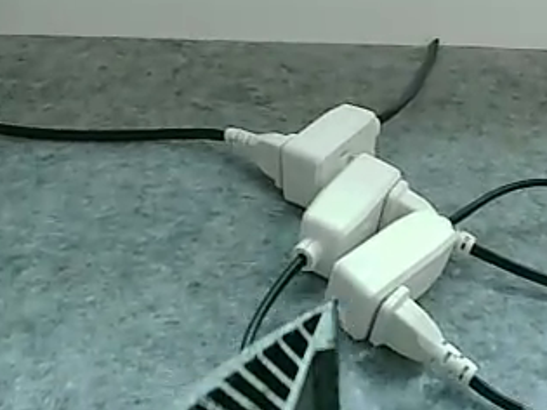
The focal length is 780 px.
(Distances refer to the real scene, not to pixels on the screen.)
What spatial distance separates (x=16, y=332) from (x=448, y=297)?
0.505 ft

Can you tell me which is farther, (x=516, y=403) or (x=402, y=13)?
(x=402, y=13)

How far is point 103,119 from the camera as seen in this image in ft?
1.284

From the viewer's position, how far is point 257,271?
30.6 cm

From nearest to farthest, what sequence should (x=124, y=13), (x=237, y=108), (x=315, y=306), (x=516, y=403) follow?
(x=516, y=403) < (x=315, y=306) < (x=237, y=108) < (x=124, y=13)

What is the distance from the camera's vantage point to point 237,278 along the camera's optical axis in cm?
30.3

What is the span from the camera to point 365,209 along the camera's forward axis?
0.296 m

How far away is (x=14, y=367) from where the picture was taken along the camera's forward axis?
10.55 inches

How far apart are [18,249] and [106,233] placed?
0.032m

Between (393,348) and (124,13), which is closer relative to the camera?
(393,348)

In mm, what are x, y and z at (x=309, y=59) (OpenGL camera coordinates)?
(21, 83, -448)

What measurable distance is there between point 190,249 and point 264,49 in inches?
6.99

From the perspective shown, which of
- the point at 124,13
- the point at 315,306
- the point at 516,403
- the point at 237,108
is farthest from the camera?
the point at 124,13

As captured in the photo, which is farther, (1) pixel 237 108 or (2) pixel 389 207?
(1) pixel 237 108

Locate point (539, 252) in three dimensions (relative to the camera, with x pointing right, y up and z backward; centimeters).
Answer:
(11.1, -2.0, -31.8)

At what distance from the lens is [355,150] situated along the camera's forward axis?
1.114ft

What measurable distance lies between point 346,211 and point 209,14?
0.675 ft

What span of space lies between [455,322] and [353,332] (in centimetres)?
4.1

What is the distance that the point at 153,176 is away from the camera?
35.5cm

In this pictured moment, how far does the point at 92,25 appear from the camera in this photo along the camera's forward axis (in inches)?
17.96

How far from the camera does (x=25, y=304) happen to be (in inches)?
11.46

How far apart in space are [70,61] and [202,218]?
0.497ft

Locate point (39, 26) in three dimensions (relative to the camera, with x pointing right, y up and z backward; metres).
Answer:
(-0.128, 0.099, -0.457)
